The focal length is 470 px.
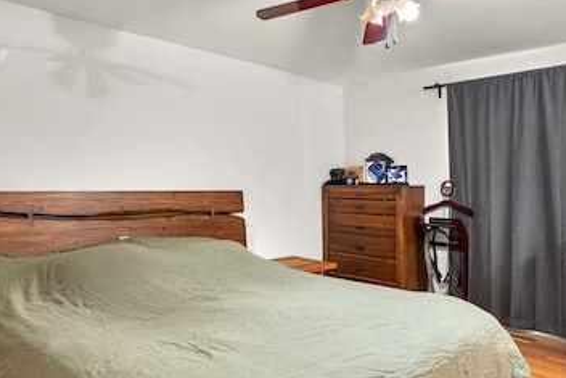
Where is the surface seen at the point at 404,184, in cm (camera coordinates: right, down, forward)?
(123, -5, 506)

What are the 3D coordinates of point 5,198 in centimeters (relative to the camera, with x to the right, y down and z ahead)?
(-178, 6, 281)

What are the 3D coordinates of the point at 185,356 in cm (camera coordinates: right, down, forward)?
(-37, 63, 174)

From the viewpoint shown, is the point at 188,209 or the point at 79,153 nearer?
the point at 79,153

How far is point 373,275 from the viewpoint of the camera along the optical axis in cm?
492

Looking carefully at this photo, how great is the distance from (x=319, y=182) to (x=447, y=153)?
52.7 inches

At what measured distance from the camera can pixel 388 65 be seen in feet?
15.7

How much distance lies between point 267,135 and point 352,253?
1550 mm

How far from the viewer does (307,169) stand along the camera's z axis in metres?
5.22

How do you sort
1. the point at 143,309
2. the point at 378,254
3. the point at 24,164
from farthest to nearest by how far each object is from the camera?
the point at 378,254 > the point at 24,164 > the point at 143,309

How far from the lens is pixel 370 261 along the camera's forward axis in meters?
4.95

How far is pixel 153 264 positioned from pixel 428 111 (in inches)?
134

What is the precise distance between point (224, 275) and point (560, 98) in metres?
3.21

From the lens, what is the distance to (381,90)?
5.34 metres

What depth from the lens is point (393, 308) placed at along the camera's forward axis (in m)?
2.48

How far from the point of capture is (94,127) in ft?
11.0

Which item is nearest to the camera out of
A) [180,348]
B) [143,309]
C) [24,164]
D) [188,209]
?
[180,348]

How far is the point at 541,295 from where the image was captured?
431 cm

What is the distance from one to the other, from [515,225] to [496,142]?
0.77 meters

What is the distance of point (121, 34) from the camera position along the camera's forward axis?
3518 millimetres

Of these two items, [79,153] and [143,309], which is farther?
[79,153]

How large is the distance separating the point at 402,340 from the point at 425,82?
11.9 feet

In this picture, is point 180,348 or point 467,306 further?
point 467,306
